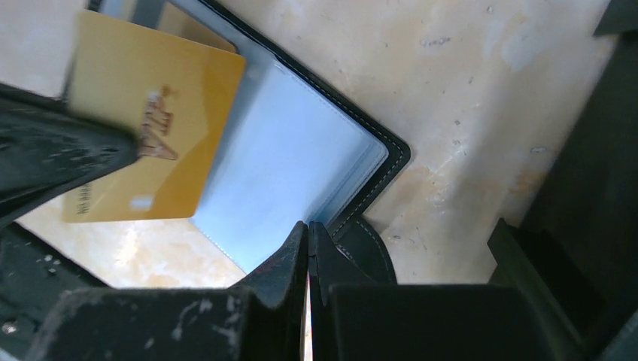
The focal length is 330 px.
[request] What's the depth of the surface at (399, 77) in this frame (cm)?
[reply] 13.6 cm, roughly.
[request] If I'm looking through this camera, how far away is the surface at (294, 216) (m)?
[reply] Around 0.157 m.
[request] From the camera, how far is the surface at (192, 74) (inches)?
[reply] Approximately 4.9 in.
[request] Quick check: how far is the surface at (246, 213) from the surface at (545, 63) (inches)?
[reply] About 5.7 in.
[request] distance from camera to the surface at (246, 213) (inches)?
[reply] It's about 6.5 in away.
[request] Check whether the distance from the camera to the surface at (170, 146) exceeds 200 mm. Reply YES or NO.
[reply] NO.
